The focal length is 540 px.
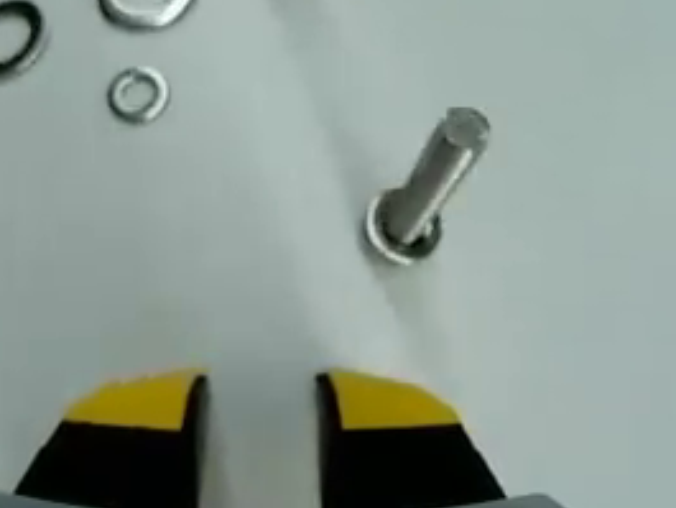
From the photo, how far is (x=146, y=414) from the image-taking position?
88 millimetres

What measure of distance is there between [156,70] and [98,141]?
3.0 centimetres

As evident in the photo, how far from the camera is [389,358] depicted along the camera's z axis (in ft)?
0.448

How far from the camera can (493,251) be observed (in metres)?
0.148

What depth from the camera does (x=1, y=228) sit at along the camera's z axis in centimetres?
13.2

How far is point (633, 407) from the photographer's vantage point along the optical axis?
13.9 centimetres

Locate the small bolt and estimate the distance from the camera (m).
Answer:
(424, 187), 0.106 m

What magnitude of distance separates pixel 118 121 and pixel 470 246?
0.352ft

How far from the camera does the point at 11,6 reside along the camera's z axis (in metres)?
0.151

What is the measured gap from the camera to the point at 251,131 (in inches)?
5.91

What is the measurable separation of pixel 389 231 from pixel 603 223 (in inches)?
2.90

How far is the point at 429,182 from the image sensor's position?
0.103 m

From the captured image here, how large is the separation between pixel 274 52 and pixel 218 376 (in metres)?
0.098

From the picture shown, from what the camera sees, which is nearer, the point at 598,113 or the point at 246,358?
the point at 246,358

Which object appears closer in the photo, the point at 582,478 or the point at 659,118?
the point at 582,478

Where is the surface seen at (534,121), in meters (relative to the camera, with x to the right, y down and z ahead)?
(0.064, -0.039, 0.162)

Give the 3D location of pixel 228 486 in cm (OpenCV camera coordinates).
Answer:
(-2.4, 5.8, 12.3)
